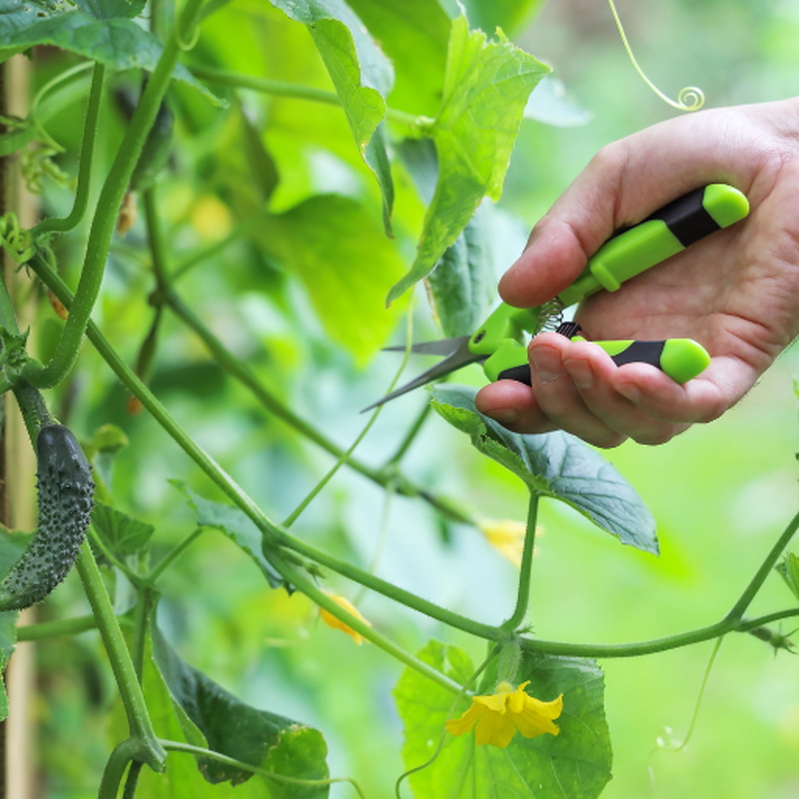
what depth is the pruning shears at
51.9 cm.

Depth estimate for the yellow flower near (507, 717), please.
43.6 cm.

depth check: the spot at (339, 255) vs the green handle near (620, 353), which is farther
The spot at (339, 255).

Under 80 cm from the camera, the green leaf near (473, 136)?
Yes.

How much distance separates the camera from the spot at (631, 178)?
51.6 cm.

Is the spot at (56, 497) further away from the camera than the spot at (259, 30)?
No.

